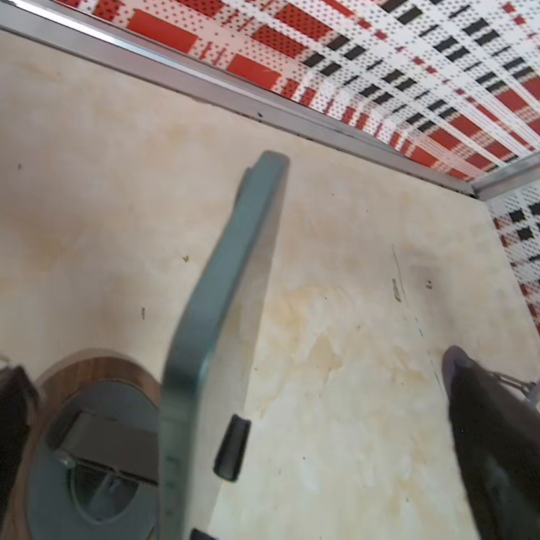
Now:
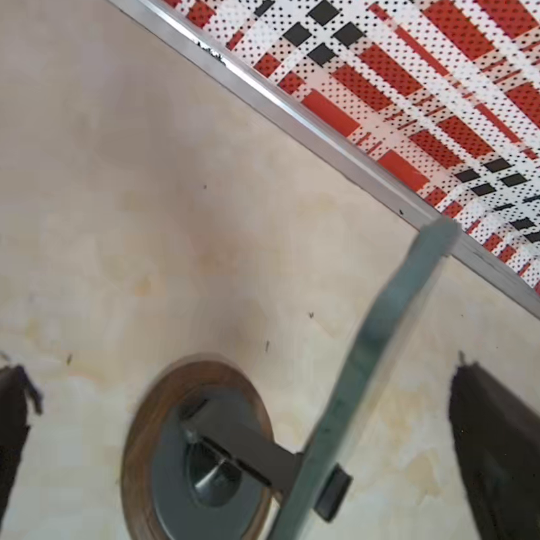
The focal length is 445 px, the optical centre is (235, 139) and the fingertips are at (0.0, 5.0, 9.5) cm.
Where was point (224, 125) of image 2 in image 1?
[28, 83]
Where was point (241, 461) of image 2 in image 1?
[125, 472]
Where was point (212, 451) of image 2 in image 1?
[94, 468]
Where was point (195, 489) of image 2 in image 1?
[86, 508]
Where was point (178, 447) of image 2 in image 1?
[57, 476]
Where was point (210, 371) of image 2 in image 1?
[78, 375]
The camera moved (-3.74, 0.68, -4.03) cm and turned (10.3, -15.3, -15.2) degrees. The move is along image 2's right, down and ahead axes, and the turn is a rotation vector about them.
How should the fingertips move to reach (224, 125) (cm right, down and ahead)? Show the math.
In image 1: (28, 83)
Lens distortion: small
Corrected for the turn = (28, 83) rotated by (-10.3, 15.3, 15.2) degrees = (170, 131)
Parallax in x = 170 - 224 = -54 px
Pixels from centre = 170 - 235 = -65 px
Depth = (focal length × move right - pixels from centre × move ahead) / parallax = (445 × (-3.74) - (-65) × (-4.03)) / (-54) = (-1664.3 - 261.95) / (-54) = -1926.25 / (-54) = 35.7 cm
Right of the camera = (x - centre x) × depth / focal length = (224 - 235) × 35.7 / 445 = -0.9 cm
Down from the camera = (y - centre y) × depth / focal length = (125 - 139) × 35.7 / 445 = -1.1 cm
From the fingertips = (right, down, depth) - fingertips = (-0.9, -1.1, 35.7) - (0.0, 5.0, 9.5) = (-0.9, -6.1, 26.2) cm
Between the fingers? no
